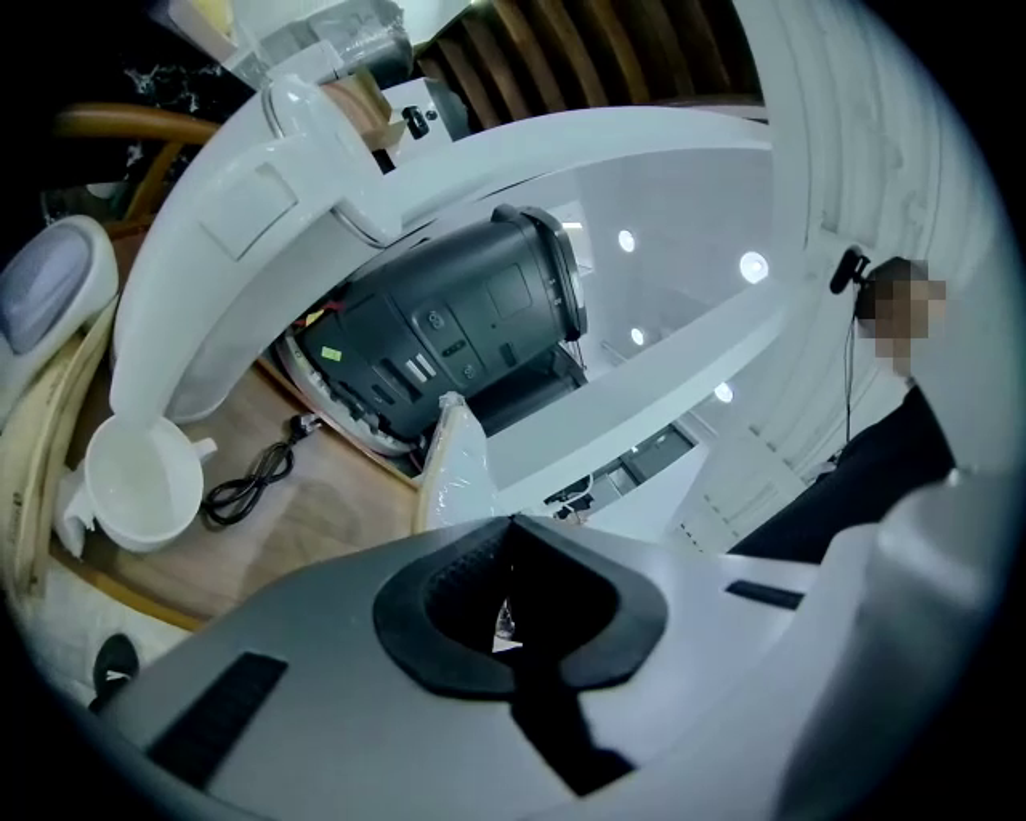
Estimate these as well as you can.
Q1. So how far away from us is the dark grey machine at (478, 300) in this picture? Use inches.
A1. From the viewpoint of this photo, the dark grey machine at (478, 300) is 28.5 inches away.

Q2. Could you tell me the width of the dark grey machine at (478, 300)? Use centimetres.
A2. The dark grey machine at (478, 300) has a width of 56.1 centimetres.

